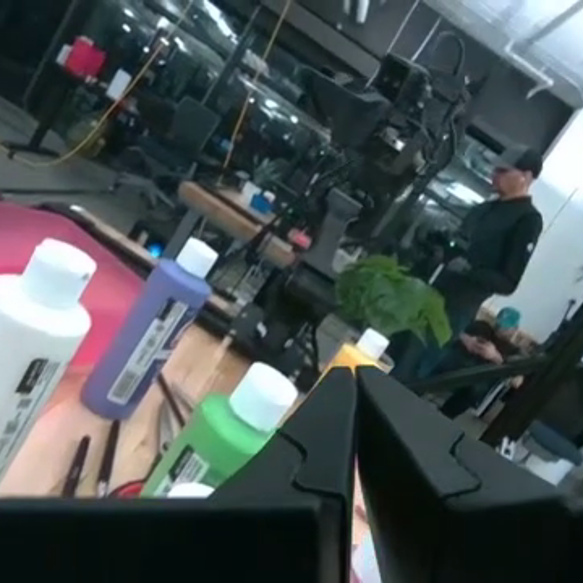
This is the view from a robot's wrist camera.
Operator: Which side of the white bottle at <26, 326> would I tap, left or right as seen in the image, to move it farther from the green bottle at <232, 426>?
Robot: Right
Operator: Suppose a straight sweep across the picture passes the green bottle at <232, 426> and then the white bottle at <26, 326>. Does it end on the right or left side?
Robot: Left
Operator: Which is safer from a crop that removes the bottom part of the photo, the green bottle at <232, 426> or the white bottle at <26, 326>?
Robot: The white bottle
